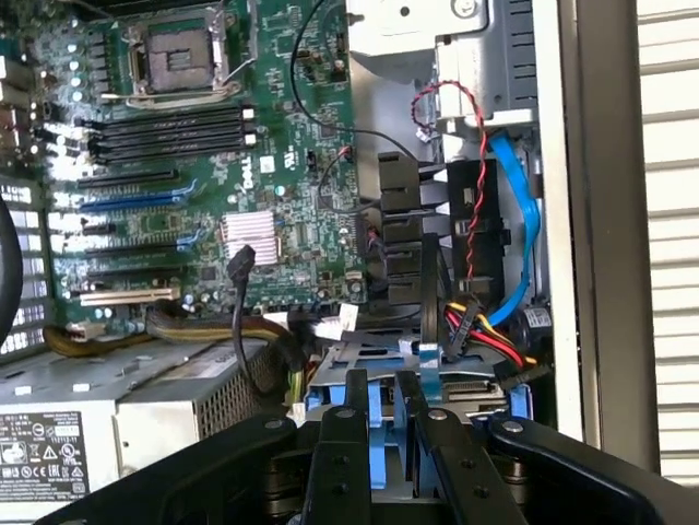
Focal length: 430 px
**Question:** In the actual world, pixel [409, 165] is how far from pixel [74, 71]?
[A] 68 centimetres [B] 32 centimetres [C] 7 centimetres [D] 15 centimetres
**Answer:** B

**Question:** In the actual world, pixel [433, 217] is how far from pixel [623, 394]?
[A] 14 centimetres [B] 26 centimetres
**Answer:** A

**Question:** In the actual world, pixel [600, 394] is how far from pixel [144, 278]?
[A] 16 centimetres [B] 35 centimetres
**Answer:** B

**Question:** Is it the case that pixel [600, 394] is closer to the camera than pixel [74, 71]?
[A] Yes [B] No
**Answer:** A

